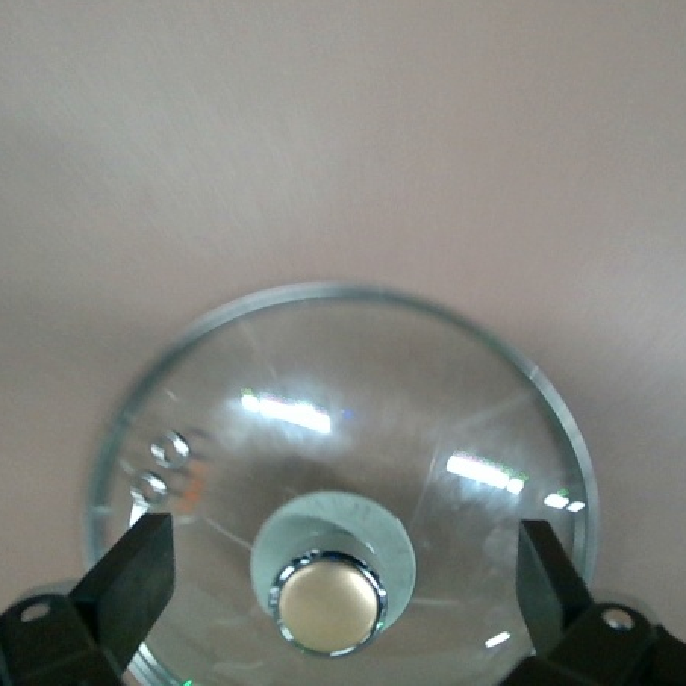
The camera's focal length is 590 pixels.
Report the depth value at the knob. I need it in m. 0.222
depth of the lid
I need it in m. 0.275
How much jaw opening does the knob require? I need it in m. 0.039
